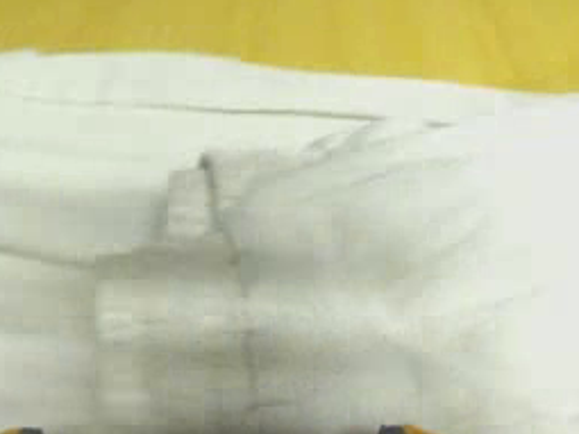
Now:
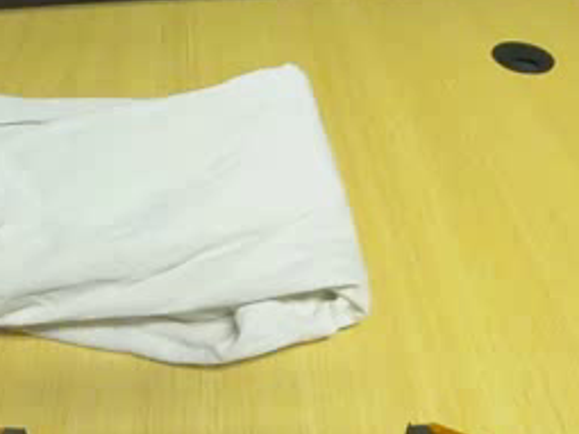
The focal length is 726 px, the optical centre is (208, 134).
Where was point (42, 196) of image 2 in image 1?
[405, 306]
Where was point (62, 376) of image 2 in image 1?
out of view
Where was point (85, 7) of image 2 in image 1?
out of view
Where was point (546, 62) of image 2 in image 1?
out of view
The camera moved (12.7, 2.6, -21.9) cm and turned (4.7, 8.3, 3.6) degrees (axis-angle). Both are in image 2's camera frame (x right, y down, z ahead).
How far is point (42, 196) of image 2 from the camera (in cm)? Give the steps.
Match in image 1: (405, 306)
Lens distortion: too large to triangulate
Depth ≈ 41.1 cm
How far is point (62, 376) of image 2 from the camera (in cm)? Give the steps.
Match in image 1: out of view, so can't triangulate
Depth ≈ 35.0 cm
